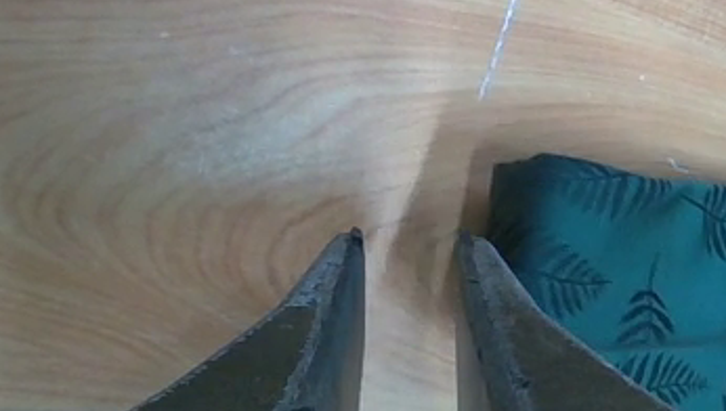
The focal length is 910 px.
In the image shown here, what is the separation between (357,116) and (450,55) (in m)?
0.023

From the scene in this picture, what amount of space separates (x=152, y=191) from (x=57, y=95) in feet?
0.070

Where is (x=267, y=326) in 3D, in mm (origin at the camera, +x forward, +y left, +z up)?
(106, 11, -14)

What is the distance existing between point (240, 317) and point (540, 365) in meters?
0.079

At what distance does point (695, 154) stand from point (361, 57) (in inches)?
3.43

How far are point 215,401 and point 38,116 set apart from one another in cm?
7.6

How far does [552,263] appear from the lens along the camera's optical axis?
0.180m

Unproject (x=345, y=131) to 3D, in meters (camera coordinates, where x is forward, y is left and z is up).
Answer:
(0.166, 0.003, 0.014)

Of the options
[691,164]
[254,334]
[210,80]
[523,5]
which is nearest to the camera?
[254,334]

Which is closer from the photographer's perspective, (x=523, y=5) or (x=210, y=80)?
(x=210, y=80)

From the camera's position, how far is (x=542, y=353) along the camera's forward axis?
9.7 centimetres

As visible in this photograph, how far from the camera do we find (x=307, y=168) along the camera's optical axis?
16.3cm

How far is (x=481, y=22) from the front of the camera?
175 mm

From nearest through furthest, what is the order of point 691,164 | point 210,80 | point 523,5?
point 210,80, point 523,5, point 691,164

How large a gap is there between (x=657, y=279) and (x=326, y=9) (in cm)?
9.1

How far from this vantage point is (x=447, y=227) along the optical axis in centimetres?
17.8

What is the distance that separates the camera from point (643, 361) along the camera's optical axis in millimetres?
197

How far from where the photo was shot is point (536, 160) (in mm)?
180

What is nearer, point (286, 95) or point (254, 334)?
point (254, 334)

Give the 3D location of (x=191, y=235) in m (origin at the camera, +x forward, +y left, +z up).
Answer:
(0.156, 0.029, -0.005)

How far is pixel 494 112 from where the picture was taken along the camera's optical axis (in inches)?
7.03

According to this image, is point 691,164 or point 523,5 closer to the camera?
point 523,5

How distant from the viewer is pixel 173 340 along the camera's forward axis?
0.515 ft
